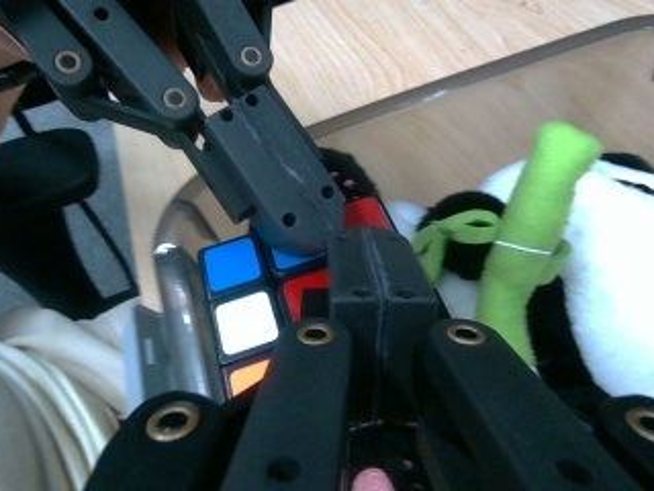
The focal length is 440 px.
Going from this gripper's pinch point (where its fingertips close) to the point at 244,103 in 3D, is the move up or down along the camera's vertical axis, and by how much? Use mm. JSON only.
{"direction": "up", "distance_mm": 44}

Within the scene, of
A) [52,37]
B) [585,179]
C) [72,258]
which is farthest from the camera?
[72,258]

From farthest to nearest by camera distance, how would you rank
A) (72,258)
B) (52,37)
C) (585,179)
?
(72,258)
(585,179)
(52,37)

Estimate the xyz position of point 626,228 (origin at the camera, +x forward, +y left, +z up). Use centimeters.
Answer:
(15.6, -10.5, 0.6)

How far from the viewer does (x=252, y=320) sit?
0.356 feet

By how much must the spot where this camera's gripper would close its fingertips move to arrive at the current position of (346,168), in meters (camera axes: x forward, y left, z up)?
(0.025, 0.001, 0.032)

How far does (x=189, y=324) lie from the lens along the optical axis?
137mm

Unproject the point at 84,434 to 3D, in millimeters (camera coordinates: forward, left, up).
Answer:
(264, 147, -115)

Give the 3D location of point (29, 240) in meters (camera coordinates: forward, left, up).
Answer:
(0.411, 0.281, 0.005)

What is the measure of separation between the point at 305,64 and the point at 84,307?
1.194 feet

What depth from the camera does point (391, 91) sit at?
0.377 m

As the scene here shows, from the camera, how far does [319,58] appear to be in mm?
420

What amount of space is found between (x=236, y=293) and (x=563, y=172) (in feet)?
0.328

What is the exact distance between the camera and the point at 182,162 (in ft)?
1.176

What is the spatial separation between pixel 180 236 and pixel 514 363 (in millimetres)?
129

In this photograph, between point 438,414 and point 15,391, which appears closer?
point 438,414

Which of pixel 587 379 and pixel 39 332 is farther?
pixel 39 332

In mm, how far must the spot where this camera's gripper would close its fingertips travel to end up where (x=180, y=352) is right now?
61

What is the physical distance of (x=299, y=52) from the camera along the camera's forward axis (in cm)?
43.0

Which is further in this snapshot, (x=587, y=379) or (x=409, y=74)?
(x=409, y=74)

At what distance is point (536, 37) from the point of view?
39.0cm

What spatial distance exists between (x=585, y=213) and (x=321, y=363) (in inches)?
5.55

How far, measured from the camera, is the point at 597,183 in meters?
0.172

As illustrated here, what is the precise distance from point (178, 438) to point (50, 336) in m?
0.318

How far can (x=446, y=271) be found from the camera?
0.152 meters

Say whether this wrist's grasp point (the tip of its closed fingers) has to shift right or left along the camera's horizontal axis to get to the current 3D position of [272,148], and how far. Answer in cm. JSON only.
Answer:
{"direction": "left", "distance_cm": 2.0}
